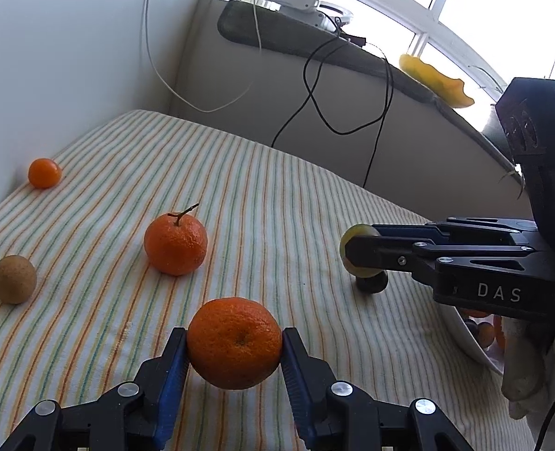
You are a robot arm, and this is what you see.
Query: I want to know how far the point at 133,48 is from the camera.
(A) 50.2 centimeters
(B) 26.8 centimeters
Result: (B)
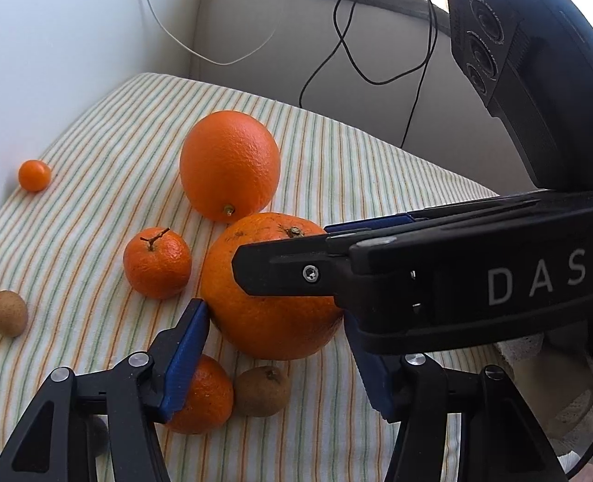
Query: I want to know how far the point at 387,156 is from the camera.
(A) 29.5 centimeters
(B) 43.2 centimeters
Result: (A)
